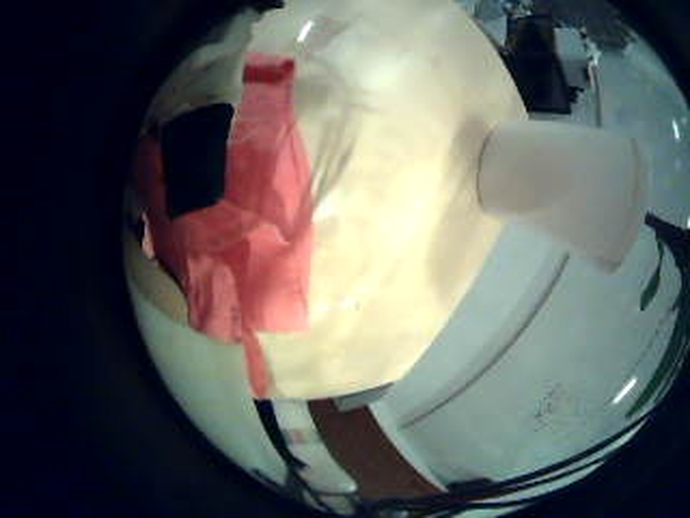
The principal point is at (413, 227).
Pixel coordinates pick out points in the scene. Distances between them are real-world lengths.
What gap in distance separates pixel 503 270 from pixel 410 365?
567 mm

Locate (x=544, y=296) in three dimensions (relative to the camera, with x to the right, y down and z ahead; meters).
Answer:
(0.553, 0.292, 0.534)

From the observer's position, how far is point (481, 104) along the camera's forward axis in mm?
172

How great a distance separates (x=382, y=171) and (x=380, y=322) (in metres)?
0.21

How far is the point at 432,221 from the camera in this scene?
0.20 m

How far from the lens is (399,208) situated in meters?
0.17

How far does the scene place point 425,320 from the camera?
0.977 ft

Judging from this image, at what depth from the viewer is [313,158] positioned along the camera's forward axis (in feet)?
0.35

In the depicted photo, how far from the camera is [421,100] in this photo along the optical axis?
13.1 cm

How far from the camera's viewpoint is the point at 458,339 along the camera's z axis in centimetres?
74.8

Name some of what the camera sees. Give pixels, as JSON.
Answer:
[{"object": "garment", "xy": [238, 206]}]

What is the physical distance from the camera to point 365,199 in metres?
0.14

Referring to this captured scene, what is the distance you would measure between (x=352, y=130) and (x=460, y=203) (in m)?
0.16

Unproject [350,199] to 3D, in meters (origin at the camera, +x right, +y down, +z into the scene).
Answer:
(-0.056, -0.025, 0.135)

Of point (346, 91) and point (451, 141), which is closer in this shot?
point (346, 91)

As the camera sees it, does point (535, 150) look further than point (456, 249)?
No

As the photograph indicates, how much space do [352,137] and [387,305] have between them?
209 millimetres

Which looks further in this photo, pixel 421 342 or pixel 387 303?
pixel 421 342
